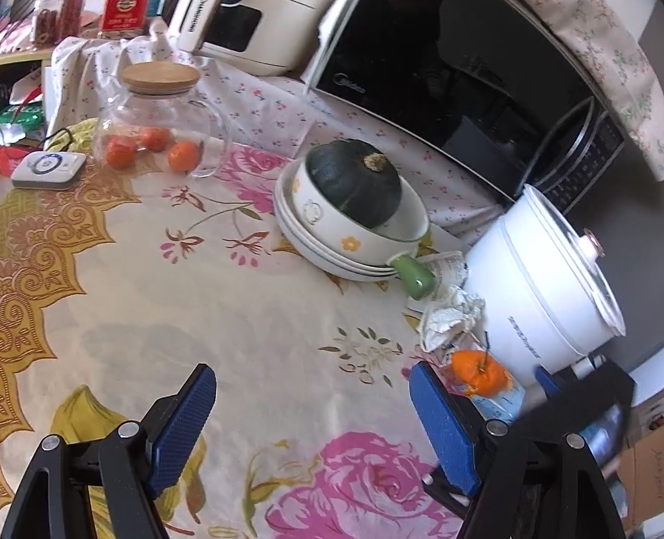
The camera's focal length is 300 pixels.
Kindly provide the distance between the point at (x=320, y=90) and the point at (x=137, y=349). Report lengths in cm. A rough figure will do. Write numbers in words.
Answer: thirty-four centimetres
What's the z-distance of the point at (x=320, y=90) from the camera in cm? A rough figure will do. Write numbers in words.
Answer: thirty-three centimetres
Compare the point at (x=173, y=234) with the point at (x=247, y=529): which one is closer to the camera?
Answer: the point at (x=247, y=529)
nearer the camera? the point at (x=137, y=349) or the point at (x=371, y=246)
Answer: the point at (x=137, y=349)
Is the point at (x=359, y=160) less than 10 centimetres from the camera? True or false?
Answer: false
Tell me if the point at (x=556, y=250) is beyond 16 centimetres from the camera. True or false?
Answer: true
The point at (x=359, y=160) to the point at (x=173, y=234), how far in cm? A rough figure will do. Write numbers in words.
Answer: nineteen centimetres
